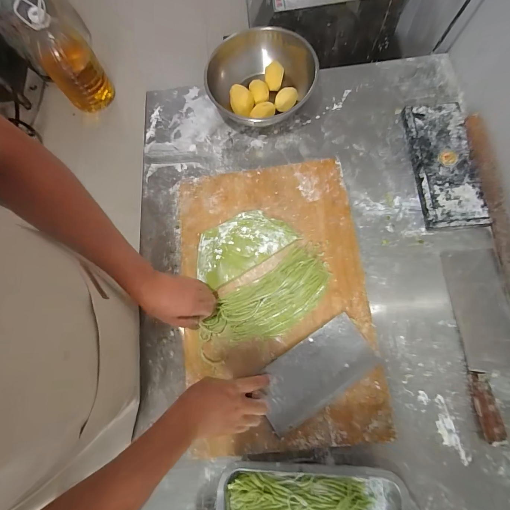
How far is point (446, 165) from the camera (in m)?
0.629
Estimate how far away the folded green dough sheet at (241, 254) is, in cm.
61.9
